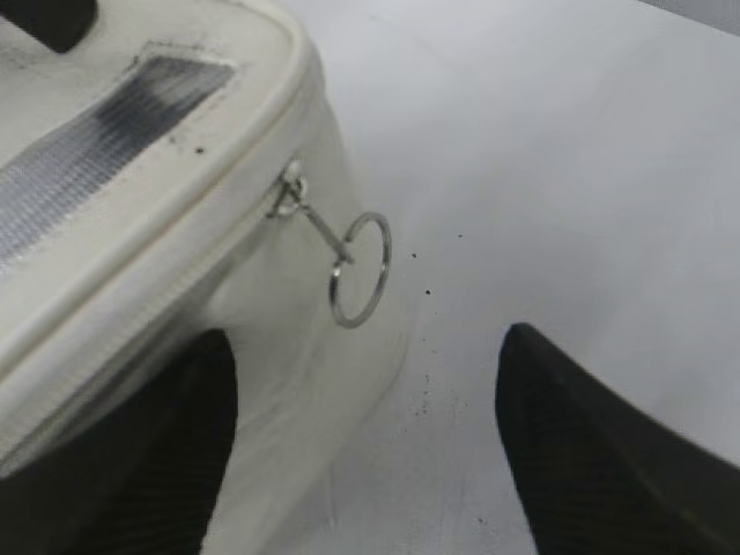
Can you tell if point [676, 98] is more than 0.09 meters away from the camera?
(A) No
(B) Yes
B
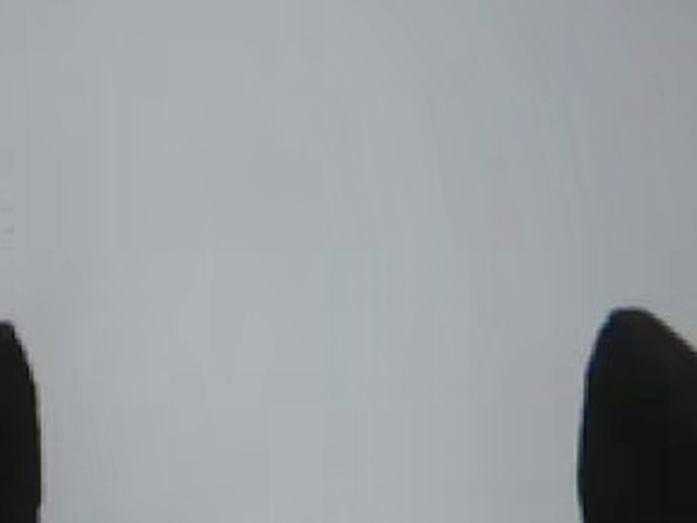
Can you tell if point [90, 220] is more than 0.23 meters away from the camera?
(A) No
(B) Yes
B
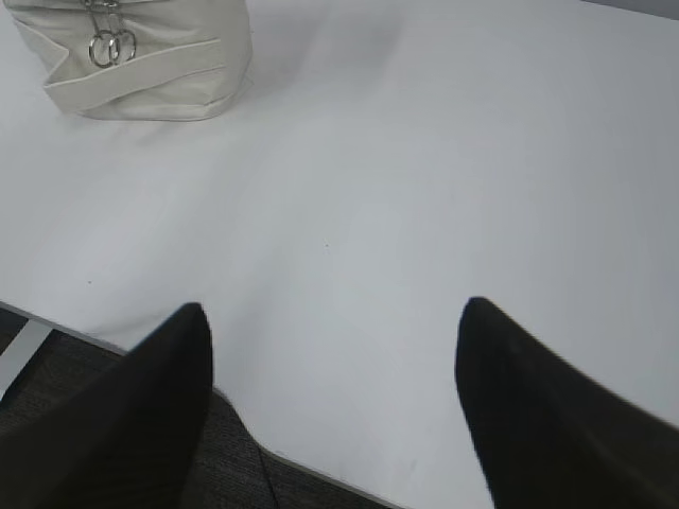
Can you tell if point [271, 396] is more than 0.6 meters away from the camera?
(A) No
(B) Yes
A
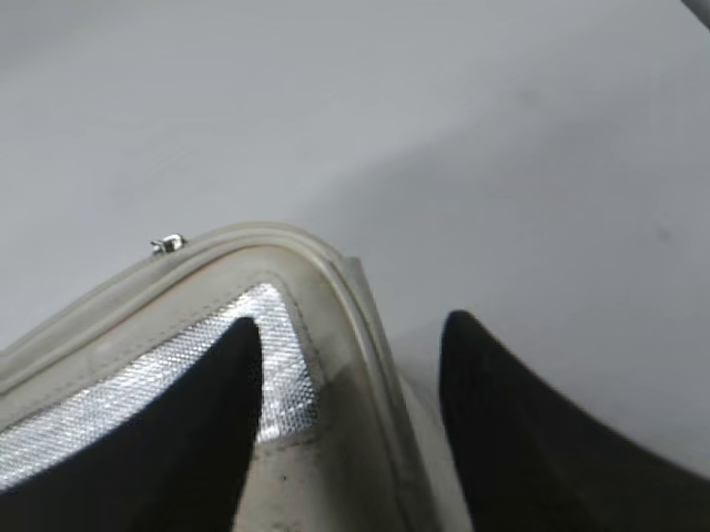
Can you tell if point [442, 95] is more than 0.2 meters away from the camera?
(A) Yes
(B) No
A
